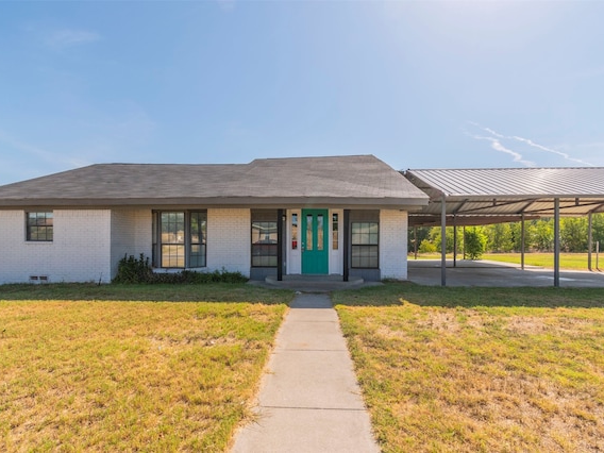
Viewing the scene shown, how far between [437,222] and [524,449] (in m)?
19.1

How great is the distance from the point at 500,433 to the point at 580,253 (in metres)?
38.8

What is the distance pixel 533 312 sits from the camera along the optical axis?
21.9 ft

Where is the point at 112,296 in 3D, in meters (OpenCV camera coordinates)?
(-4.92, 1.80, 7.78)

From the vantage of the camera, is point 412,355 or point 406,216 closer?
point 412,355

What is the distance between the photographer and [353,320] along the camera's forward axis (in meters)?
5.84

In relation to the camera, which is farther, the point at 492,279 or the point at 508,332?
the point at 492,279

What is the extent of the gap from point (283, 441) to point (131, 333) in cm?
363

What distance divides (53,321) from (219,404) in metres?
4.60

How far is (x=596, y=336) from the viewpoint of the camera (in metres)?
5.16

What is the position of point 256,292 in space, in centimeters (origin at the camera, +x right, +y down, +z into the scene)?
(-123, 179, 824)

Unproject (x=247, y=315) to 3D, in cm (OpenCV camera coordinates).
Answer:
(-110, 177, 610)

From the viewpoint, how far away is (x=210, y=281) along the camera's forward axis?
1004 cm

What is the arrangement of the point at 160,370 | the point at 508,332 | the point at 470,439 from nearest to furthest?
the point at 470,439, the point at 160,370, the point at 508,332

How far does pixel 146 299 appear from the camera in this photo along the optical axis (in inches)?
292

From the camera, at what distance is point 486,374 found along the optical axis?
374 centimetres

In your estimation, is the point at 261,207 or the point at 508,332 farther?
the point at 261,207

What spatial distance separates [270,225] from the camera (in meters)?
10.8

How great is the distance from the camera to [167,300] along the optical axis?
731cm

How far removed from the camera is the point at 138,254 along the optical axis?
10.6 metres

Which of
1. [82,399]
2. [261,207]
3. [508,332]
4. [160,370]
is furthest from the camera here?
[261,207]

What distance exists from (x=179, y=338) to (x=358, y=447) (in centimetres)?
334

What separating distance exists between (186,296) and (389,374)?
5.70 m
